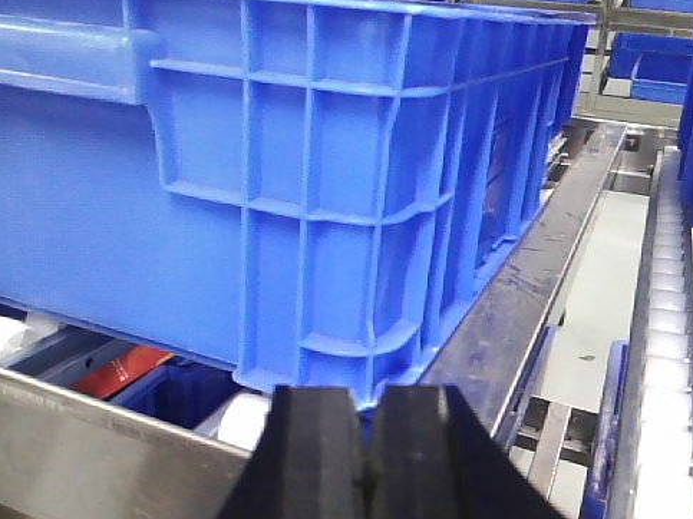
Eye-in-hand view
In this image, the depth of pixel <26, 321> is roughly 38.7 cm.
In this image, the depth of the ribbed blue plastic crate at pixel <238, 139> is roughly 27.7 cm.
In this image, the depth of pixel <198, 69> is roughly 26.5 cm.
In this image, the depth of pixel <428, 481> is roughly 8.8 cm.
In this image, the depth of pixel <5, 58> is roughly 28.9 cm.
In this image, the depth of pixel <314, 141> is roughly 26.1 cm.
